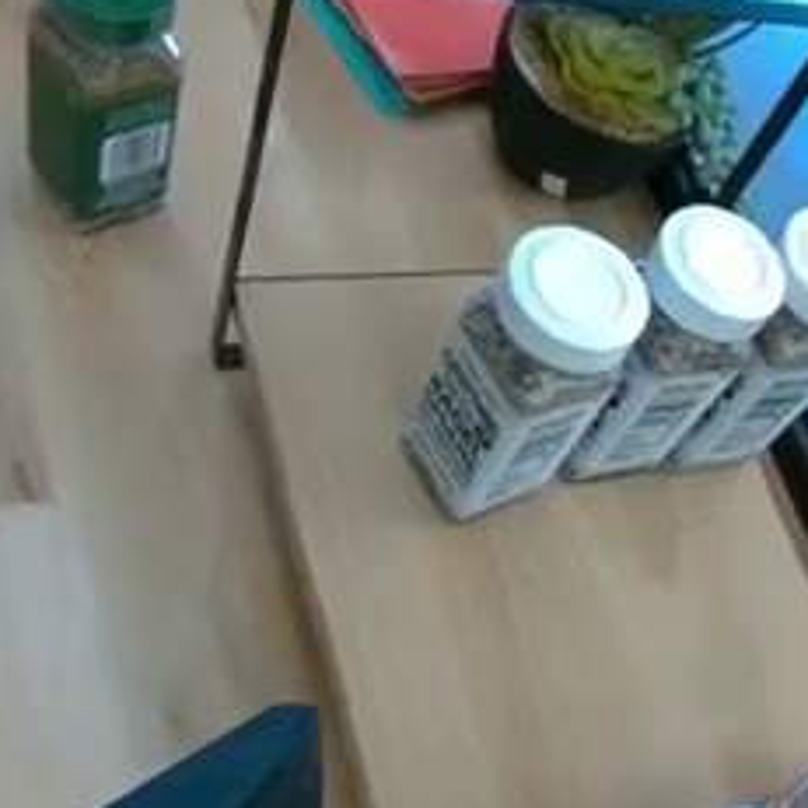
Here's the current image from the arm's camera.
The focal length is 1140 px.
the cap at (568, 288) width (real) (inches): 1.7
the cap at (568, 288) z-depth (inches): 12.9
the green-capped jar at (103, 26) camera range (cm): 38.0
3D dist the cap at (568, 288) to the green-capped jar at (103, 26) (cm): 19.2
